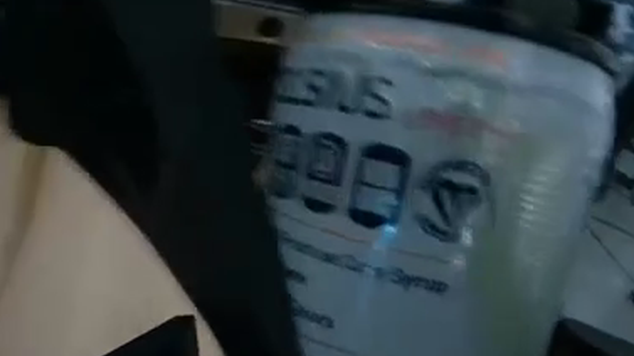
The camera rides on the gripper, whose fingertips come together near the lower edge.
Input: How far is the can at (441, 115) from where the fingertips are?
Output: 0.051 m
